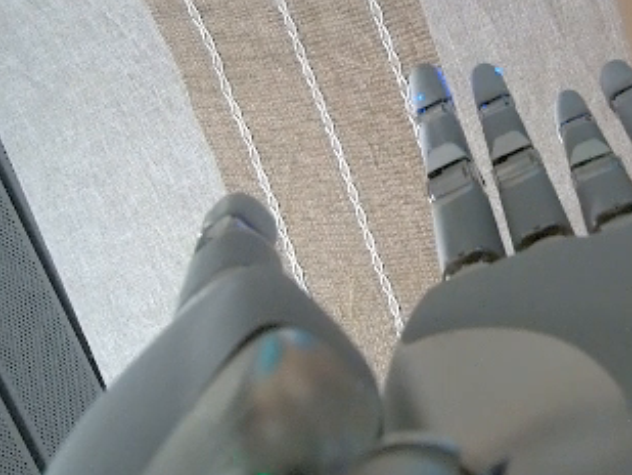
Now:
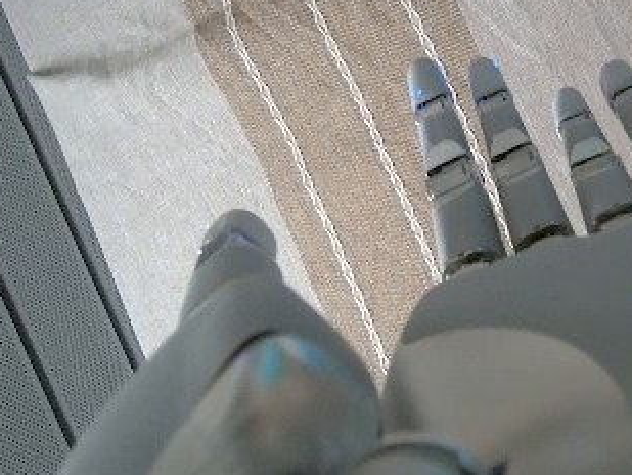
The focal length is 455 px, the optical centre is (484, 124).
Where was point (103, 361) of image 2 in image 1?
[13, 264]
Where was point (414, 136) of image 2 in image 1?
[337, 55]
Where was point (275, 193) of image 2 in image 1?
[191, 96]
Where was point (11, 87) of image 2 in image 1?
out of view
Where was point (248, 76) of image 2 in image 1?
out of view
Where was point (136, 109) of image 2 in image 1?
out of view
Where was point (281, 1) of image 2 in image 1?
out of view
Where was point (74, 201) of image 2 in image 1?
out of view
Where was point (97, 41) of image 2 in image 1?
out of view
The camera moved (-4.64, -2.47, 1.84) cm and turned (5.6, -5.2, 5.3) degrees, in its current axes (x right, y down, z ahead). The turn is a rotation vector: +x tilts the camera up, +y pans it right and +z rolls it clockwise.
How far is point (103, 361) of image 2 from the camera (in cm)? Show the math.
In image 1: (13, 264)
Lens distortion: small, but non-square pixels can throw off triangulation
Estimated depth ~ 117.8 cm
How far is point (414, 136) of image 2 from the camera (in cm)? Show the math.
In image 1: (337, 55)
Lens distortion: small, but non-square pixels can throw off triangulation
Estimated depth ~ 56.4 cm
